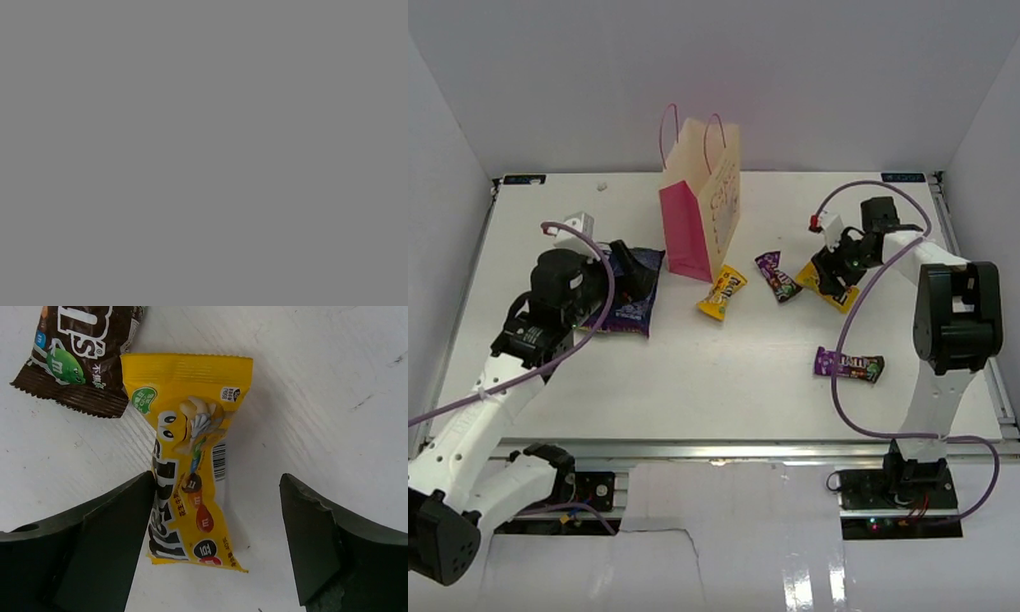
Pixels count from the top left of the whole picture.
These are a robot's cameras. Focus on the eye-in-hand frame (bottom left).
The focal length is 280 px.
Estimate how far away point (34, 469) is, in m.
0.17
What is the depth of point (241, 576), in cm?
18.9
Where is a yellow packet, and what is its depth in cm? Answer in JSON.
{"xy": [189, 466], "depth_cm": 14.0}
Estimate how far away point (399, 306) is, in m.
0.15
